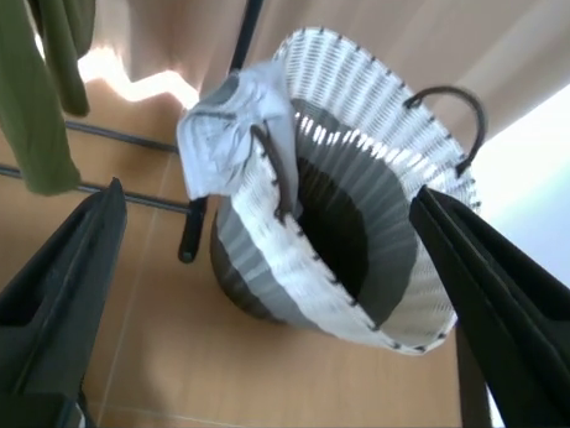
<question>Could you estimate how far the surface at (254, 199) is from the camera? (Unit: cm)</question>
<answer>53.8</answer>
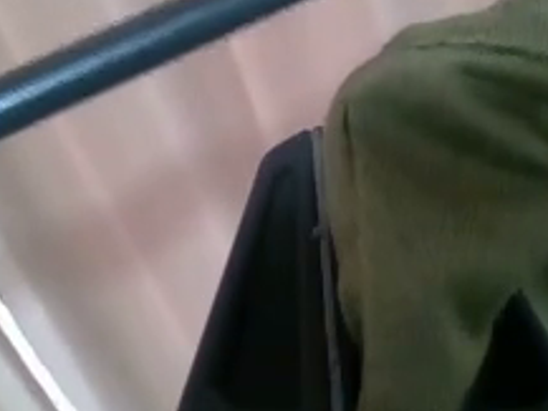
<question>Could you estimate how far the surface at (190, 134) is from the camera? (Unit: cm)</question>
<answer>66.3</answer>
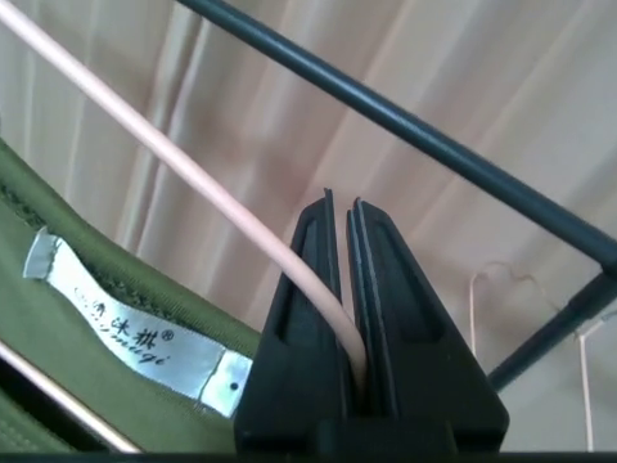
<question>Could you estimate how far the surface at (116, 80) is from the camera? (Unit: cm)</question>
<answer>71.7</answer>
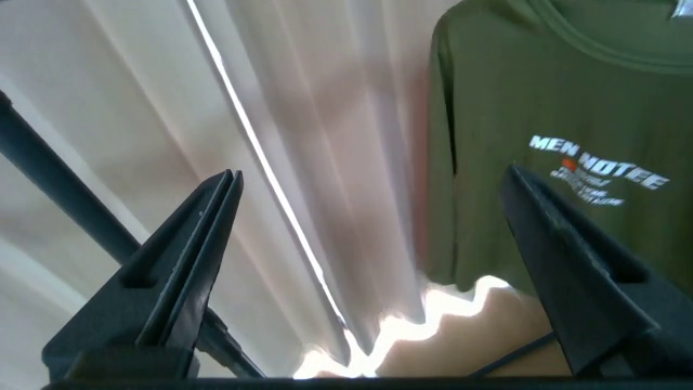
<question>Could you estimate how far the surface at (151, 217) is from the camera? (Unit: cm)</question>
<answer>55.2</answer>
